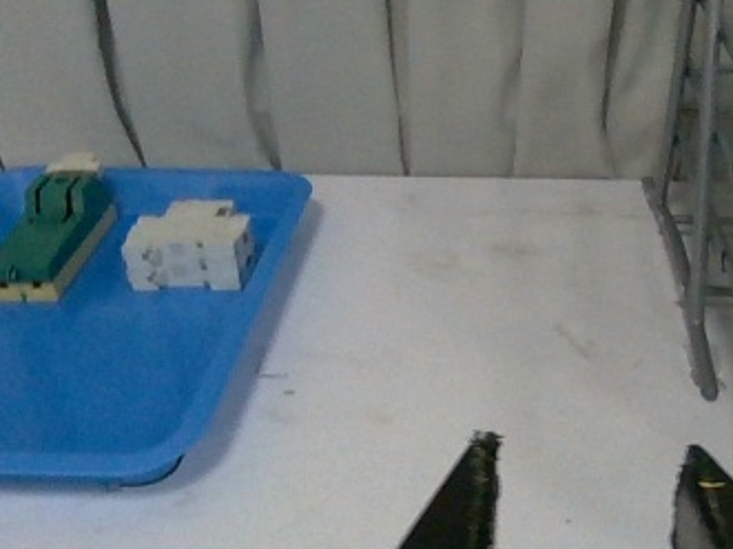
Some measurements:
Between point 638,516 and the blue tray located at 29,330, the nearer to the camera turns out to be point 638,516.
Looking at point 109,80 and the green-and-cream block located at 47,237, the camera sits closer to the green-and-cream block located at 47,237.
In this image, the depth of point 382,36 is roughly 670 mm.
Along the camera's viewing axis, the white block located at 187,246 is 602 mm out.
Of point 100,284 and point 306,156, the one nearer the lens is point 100,284.
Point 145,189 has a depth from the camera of 715 mm.
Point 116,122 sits 751 mm from the camera.
